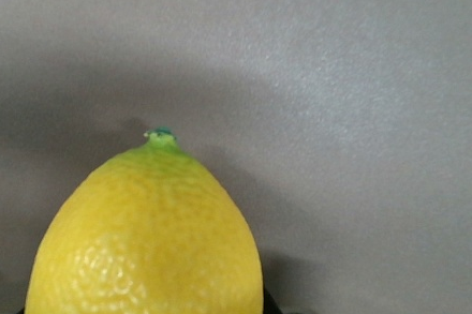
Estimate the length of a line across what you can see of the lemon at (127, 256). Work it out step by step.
Actual span ≈ 5.7 cm
Edge pixels: (37, 256), (257, 256)
Span in the image = 257 − 37 = 220 px
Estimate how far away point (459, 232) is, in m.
0.146
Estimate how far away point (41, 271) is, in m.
0.101
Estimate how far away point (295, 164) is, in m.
0.146
